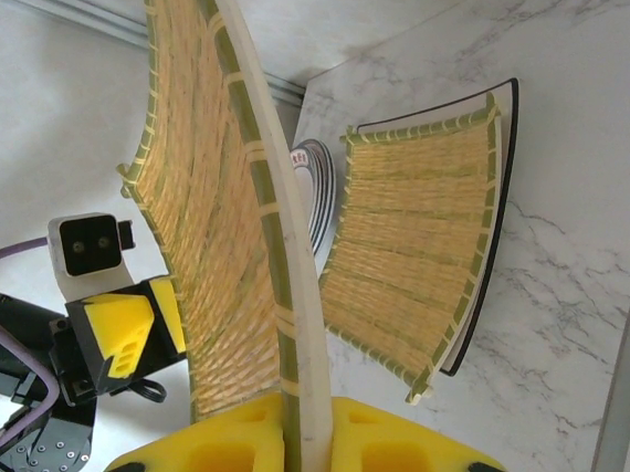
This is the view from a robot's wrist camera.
The camera is separated from the surface at <3, 59> by 24 inches.
The camera depth at the surface at <596, 353> is 10 inches.
Looking through the camera, the surface at <412, 355> is about 13 inches away.
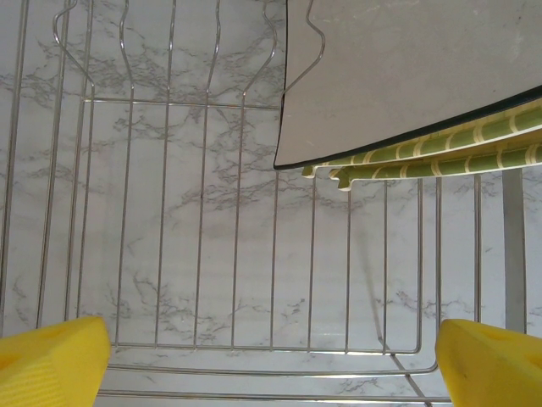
The camera is separated from the surface at <472, 339> by 3 inches.
The camera depth at the surface at <168, 367> is 11 inches.
Looking through the camera, the surface at <515, 234> is about 7 inches away.
